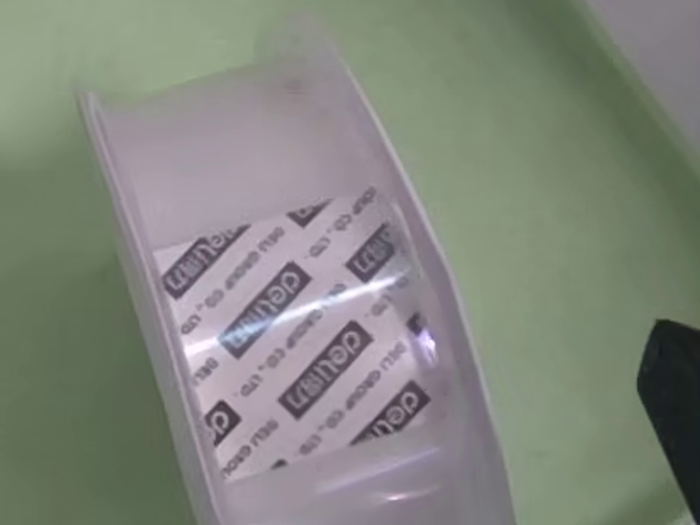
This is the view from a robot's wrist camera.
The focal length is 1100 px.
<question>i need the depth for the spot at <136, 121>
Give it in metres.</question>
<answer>About 0.148 meters</answer>
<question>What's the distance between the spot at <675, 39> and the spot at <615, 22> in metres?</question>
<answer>About 0.014 meters</answer>
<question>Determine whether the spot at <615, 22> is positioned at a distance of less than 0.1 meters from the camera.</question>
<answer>Nope</answer>
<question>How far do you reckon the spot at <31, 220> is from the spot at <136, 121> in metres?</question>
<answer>About 0.090 meters</answer>
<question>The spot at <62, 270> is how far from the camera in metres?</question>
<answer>About 0.229 meters</answer>
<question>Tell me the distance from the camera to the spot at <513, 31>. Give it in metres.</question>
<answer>About 0.259 meters</answer>
